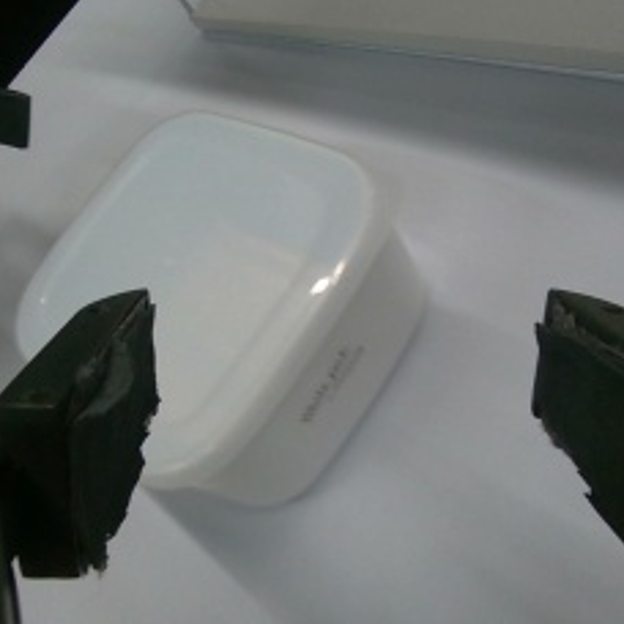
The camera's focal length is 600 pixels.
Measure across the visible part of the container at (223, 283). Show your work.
Physical size ~ 13.2 cm
Edges: (93, 196), (363, 415)
Size in the image = sqrt((363 - 93)**2 + (415 - 196)**2) = 348 px
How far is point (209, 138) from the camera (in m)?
0.213
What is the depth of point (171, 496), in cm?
23.1
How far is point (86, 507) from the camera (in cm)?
7.0
